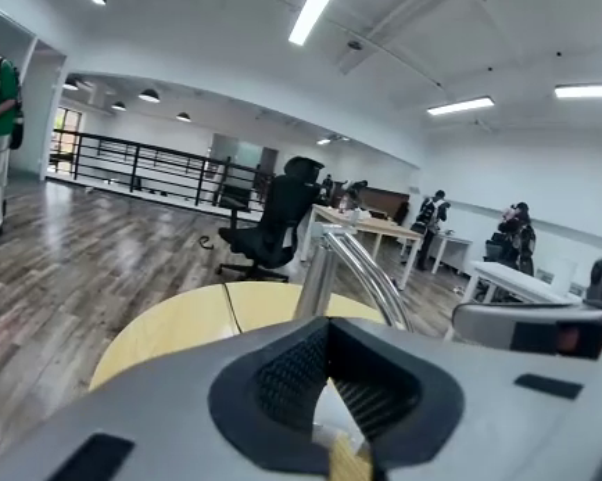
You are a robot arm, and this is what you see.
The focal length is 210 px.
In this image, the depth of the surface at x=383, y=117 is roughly 3.8m.
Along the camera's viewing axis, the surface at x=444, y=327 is 1.8m out.
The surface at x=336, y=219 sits 1.9m from the camera.
